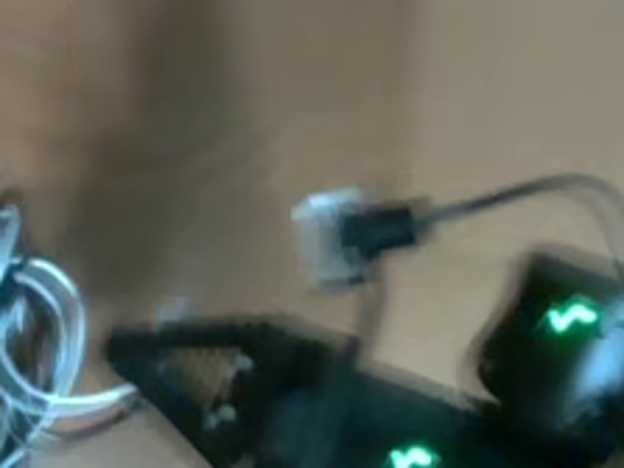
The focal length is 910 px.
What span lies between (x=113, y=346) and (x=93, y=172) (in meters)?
0.10

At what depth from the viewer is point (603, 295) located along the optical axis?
35.5 centimetres

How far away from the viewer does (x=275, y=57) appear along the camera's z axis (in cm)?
65.2

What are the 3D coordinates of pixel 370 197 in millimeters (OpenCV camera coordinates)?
(57, -37, 928)

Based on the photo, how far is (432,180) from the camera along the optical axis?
0.98 meters

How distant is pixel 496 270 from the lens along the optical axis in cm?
96.4

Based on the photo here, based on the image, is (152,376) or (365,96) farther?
(365,96)

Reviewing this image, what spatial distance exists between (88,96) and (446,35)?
1.974ft

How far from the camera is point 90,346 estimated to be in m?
0.47

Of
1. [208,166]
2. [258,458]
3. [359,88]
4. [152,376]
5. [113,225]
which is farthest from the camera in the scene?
[359,88]

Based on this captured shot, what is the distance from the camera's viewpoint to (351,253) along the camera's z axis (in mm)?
385

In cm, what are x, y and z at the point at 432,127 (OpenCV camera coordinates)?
(12.6, -11.4, 97.9)

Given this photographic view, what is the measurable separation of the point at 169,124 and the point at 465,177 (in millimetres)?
511

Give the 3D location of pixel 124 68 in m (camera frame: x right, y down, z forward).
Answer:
(-0.098, -0.086, 0.467)

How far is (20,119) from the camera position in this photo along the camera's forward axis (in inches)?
15.44

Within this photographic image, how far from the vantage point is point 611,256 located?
3.032 feet

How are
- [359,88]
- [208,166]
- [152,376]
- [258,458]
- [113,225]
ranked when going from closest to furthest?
[258,458]
[152,376]
[113,225]
[208,166]
[359,88]

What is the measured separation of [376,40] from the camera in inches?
34.48

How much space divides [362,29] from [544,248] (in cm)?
29.8

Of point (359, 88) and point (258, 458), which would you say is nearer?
point (258, 458)

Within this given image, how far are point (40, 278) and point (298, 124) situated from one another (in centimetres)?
33.2

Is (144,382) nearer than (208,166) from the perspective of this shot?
Yes

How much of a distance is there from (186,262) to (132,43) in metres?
0.15
